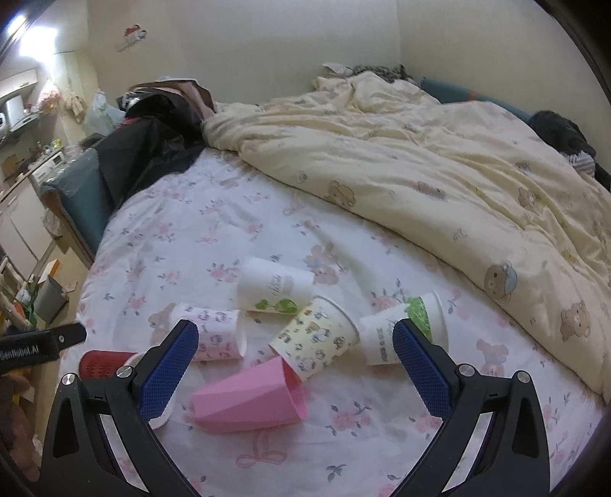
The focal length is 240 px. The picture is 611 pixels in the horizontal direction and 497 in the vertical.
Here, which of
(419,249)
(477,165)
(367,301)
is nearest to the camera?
(367,301)

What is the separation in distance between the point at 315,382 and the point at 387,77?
1.490m

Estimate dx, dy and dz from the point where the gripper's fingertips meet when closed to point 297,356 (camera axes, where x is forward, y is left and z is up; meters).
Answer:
(0.064, 0.000, -0.053)

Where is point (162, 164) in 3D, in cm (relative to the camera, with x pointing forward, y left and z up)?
(71.3, 48.7, 32.6)

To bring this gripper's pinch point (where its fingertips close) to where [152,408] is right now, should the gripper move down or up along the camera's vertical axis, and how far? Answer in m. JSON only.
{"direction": "down", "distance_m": 0.021}

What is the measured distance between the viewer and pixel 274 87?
1170 mm

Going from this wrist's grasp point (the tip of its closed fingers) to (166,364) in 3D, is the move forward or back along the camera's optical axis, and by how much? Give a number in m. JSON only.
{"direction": "back", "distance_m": 0.051}

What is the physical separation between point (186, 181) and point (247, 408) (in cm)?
57.8

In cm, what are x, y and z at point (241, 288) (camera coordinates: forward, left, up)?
(25.3, 6.0, -3.8)

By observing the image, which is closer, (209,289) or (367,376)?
(367,376)

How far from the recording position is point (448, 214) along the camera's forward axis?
278 millimetres

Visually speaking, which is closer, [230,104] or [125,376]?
[125,376]

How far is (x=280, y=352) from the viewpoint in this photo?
7.70 inches

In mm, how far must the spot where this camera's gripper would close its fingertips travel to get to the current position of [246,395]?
96

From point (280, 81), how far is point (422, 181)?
1272 millimetres

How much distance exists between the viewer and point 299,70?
1.109 meters

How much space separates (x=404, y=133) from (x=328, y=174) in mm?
352

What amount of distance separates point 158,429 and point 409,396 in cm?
27.9

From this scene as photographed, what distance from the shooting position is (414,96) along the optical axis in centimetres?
77.8

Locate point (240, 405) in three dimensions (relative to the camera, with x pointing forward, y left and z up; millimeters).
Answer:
(161, 46, -125)

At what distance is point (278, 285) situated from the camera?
0.837 ft

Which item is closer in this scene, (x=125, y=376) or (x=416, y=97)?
(x=125, y=376)

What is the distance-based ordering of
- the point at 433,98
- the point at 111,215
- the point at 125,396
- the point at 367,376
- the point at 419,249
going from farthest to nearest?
the point at 433,98
the point at 111,215
the point at 419,249
the point at 367,376
the point at 125,396

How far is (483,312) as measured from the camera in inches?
8.81

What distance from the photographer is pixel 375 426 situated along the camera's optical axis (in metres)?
0.177

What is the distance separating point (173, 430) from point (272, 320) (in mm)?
186

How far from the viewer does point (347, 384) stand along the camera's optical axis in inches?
8.43
